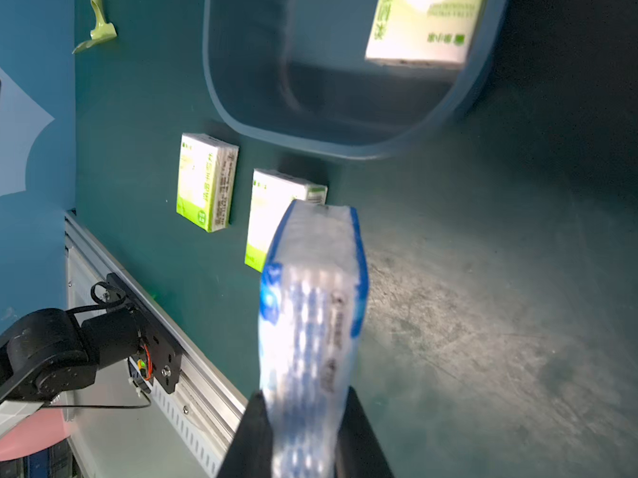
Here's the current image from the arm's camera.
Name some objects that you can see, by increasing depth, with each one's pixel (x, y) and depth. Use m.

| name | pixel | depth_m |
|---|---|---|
| green white box | [273, 192] | 0.232 |
| green white box | [207, 164] | 0.275 |

